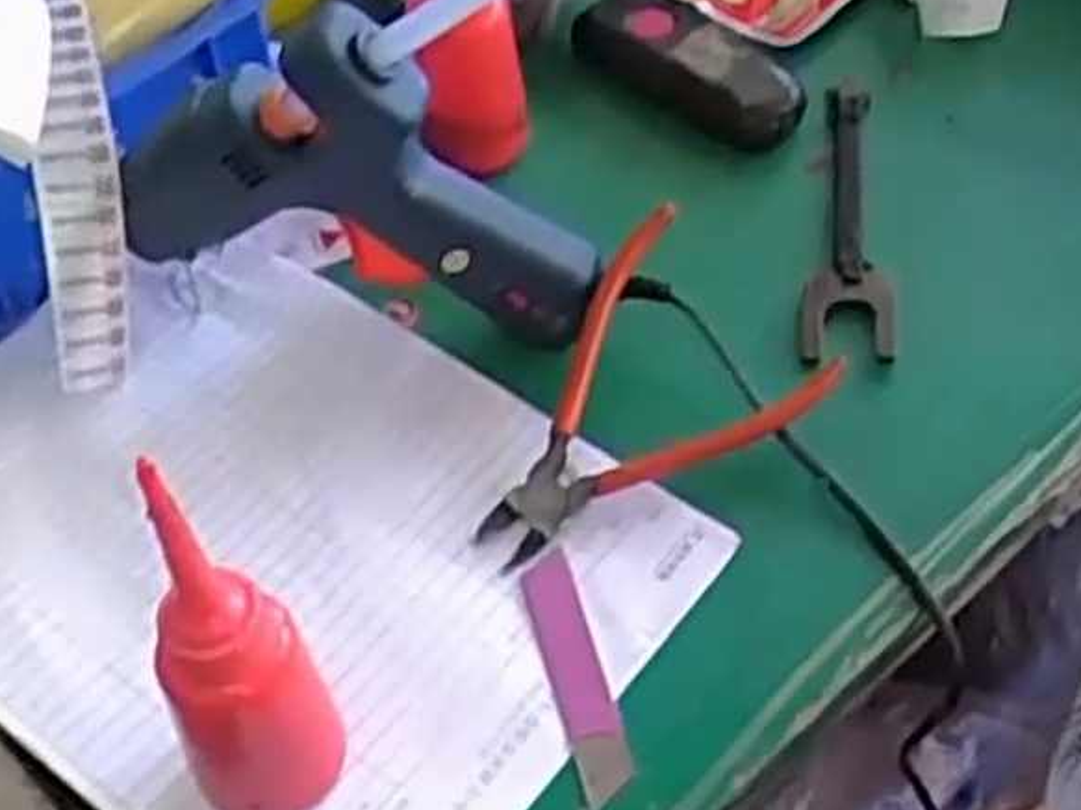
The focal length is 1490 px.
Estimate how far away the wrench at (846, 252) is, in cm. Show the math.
Opposite edges: (853, 84), (804, 364)
Actual size across the view ≈ 12.1 cm
Apparent size = √((853 − 804)² + (364 − 84)²) = 284 px
Distance = focal length × actual size ÷ apparent size = 1490 × 12.1 ÷ 284 = 63.5 cm
